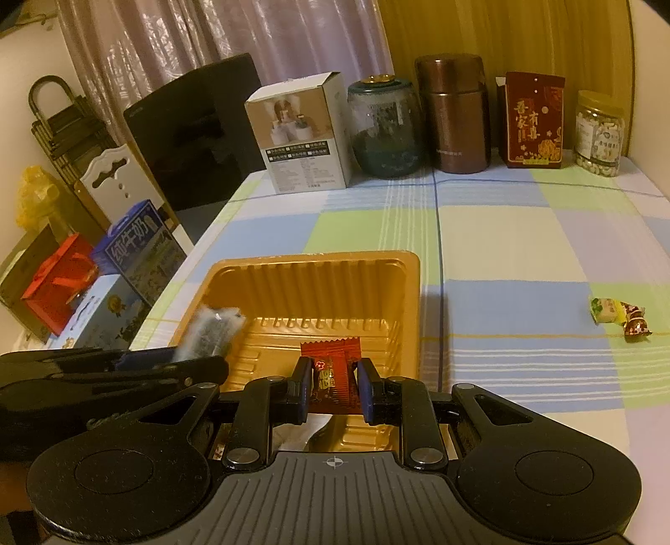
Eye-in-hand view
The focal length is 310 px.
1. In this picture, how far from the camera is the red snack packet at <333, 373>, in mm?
140
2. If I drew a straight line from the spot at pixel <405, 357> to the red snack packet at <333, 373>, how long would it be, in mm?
78
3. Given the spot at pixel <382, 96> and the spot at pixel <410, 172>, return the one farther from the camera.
spot at pixel <410, 172>
